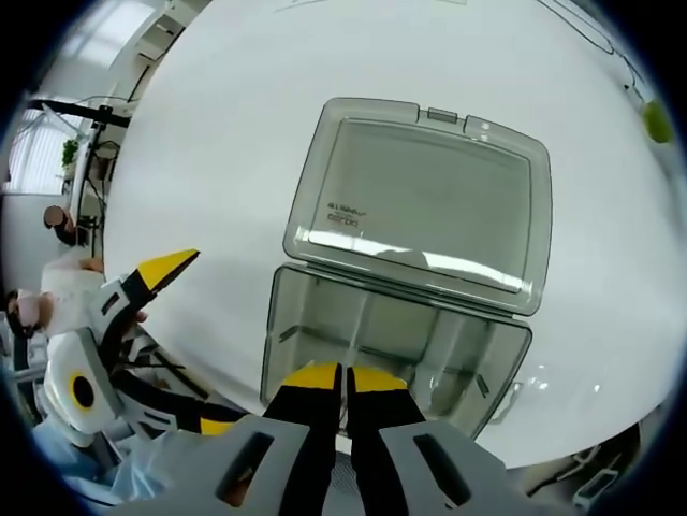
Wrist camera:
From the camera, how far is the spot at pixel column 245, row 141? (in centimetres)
18.8 cm
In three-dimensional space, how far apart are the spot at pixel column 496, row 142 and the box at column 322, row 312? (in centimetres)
17.8 cm
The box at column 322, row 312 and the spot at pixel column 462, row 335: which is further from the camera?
the box at column 322, row 312
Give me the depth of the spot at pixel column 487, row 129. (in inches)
4.2 in
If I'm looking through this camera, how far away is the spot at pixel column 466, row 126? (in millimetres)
112 mm
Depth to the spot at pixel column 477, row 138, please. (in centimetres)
11.4 cm
